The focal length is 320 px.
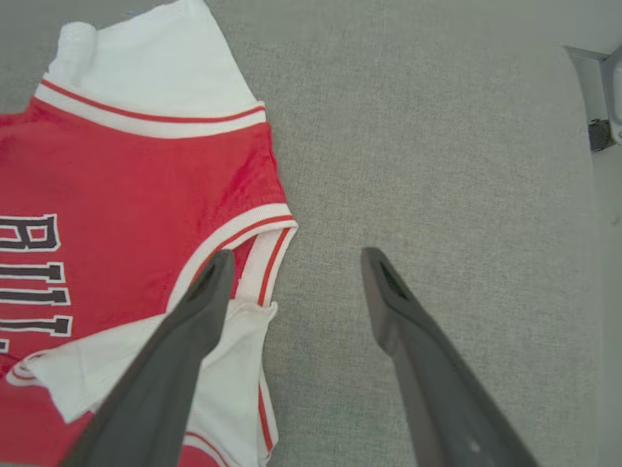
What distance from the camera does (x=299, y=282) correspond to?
210 mm

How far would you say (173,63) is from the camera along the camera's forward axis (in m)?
0.228

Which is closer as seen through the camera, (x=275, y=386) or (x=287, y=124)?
(x=275, y=386)

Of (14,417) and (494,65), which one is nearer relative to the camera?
(14,417)

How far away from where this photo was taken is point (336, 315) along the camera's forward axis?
209 millimetres

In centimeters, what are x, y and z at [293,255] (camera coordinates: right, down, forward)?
(-1.2, 1.5, 21.3)

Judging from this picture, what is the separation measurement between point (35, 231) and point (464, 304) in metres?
0.285

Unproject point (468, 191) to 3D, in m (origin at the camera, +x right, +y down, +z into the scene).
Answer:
(0.115, -0.031, 0.243)

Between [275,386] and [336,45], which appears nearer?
[275,386]

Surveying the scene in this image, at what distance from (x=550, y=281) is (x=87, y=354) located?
30.7cm

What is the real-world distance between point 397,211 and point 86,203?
208 millimetres

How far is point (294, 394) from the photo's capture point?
0.645 feet

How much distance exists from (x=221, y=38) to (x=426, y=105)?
167 millimetres

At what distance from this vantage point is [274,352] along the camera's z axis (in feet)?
0.653

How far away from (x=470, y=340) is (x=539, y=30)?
29.5 centimetres

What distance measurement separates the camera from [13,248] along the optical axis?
18.6 centimetres

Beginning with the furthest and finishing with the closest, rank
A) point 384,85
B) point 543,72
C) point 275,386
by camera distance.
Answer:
point 543,72, point 384,85, point 275,386

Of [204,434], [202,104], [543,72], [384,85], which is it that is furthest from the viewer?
[543,72]

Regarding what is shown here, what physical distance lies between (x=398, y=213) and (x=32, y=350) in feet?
0.829

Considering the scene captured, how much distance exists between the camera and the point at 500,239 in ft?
0.785

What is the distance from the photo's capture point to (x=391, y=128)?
24.5cm

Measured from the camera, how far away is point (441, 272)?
226 millimetres

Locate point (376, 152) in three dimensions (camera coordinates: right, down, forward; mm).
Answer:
(47, -59, 238)
